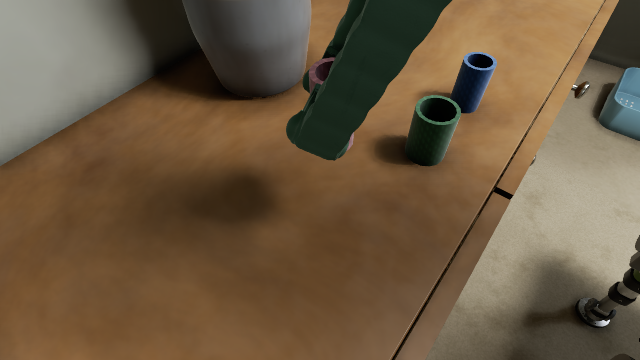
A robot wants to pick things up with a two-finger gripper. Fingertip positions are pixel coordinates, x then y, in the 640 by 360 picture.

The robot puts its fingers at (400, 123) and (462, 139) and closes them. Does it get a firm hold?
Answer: Yes

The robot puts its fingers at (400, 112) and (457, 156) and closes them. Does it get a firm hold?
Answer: Yes

